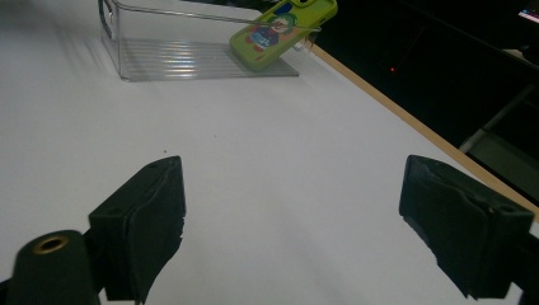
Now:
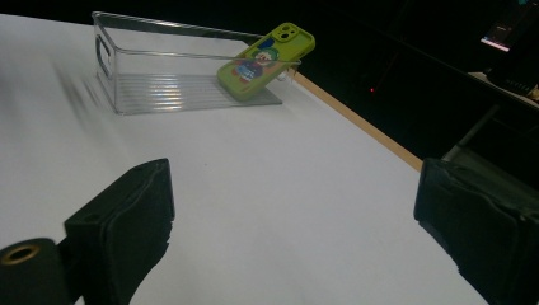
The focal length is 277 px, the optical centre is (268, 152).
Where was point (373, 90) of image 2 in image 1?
[393, 70]
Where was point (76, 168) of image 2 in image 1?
[77, 135]
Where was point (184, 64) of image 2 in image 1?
[194, 26]
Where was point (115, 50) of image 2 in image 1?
[116, 6]
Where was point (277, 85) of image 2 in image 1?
[293, 56]
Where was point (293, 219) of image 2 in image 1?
[308, 197]
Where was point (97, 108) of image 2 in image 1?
[101, 74]
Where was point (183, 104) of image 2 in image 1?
[193, 73]
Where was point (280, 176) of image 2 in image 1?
[295, 151]
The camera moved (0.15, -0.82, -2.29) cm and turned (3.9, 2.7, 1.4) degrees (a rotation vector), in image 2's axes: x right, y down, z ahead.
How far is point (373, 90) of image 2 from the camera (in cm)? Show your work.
Same point in image 1: (393, 70)
Lens distortion: small
Without the rotation = (393, 70) rotated by (-3.9, -2.7, -1.4) degrees = (374, 89)
Disparity in x = 374 - 373 = 1 px, too small to triangulate
Depth ≈ 184.7 cm
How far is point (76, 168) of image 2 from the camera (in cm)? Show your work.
Same point in image 1: (77, 135)
Lens distortion: small
Without the rotation = (77, 135) rotated by (-3.9, -2.7, -1.4) degrees = (57, 159)
Disparity in x = 57 - 76 = -19 px
Pixels from centre = 57 - 268 = -211 px
Depth = (focal length × move right - pixels from centre × move ahead) / disparity = (277 × 0.15 - (-211) × (-2.29)) / (-19) = (41.55 - 483.19) / (-19) = -441.64 / (-19) = 23.2 cm
